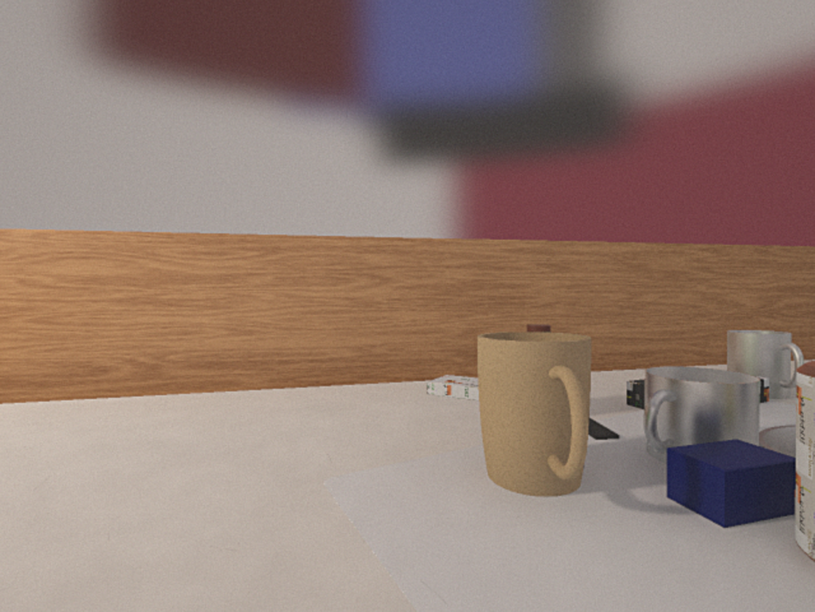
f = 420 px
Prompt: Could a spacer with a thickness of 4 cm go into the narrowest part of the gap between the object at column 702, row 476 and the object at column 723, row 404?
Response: no

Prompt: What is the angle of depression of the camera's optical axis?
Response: 1°

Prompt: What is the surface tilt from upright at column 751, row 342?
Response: 0°

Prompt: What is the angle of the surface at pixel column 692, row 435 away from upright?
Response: 1°

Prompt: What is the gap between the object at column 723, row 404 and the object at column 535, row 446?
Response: 5 cm

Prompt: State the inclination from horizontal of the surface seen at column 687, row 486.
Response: 90°

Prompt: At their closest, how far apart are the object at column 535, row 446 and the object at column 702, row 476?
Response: 5 cm

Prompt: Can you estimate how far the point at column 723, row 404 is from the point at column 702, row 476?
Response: 9 cm

